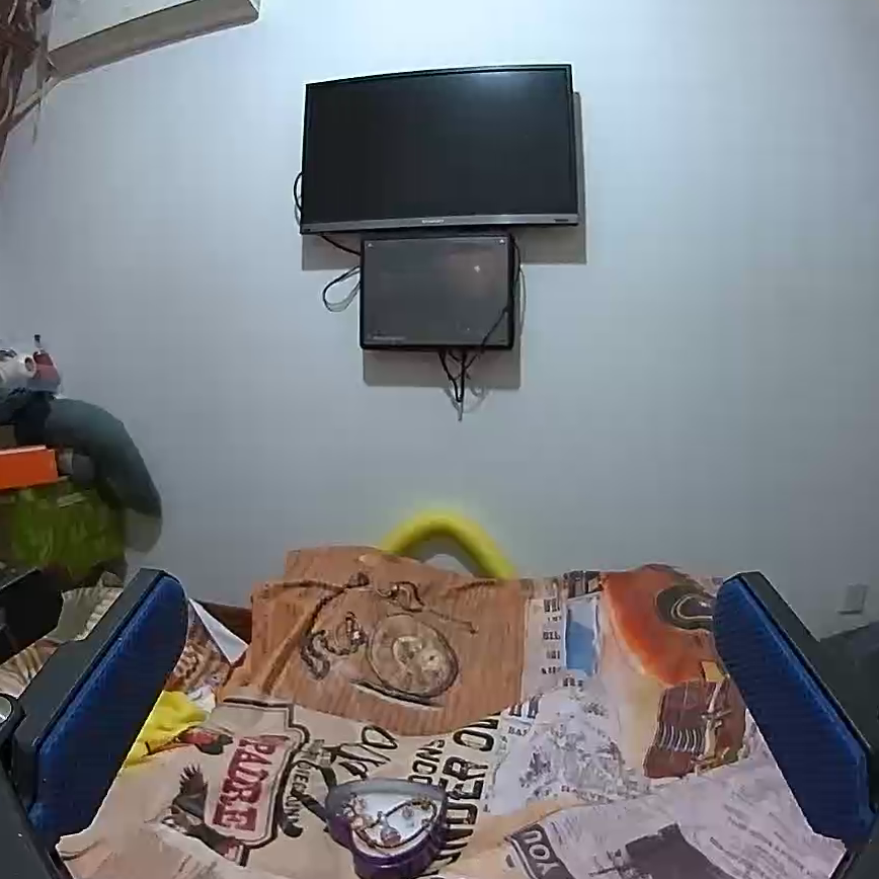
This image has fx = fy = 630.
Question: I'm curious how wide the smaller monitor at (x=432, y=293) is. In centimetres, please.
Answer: Around 39.4 cm.

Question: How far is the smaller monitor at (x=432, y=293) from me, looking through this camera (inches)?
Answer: Around 61.5 in.

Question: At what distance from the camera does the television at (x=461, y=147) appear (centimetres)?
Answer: Around 152.2 cm.

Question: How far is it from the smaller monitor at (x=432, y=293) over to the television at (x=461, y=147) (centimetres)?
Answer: Around 39.2 cm.

